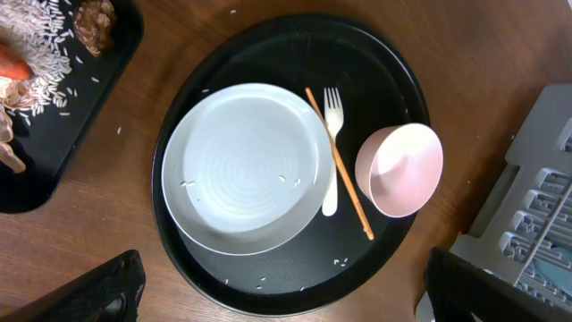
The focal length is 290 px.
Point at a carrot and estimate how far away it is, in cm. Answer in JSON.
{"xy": [14, 68], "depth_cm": 21.8}
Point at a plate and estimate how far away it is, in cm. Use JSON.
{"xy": [248, 161], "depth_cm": 32.3}
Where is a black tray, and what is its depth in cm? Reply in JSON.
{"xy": [313, 50], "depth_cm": 32.4}
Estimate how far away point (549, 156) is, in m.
0.47
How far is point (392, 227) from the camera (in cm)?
43.6
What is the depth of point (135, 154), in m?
0.28
